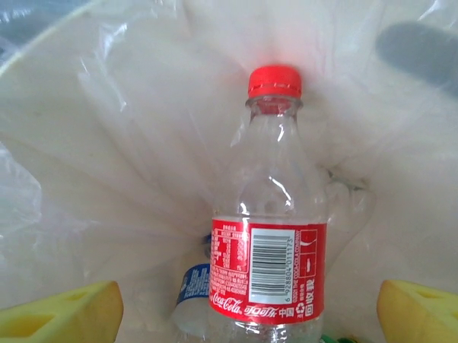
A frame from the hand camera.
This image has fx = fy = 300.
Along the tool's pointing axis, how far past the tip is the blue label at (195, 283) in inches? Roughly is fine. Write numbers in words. five inches
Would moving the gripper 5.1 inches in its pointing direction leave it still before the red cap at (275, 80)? no
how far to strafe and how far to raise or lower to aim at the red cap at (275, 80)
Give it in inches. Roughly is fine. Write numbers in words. right: one inch; up: two inches
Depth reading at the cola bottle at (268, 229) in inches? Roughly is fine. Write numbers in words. six inches
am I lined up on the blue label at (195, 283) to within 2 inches no
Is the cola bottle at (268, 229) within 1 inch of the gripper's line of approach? yes
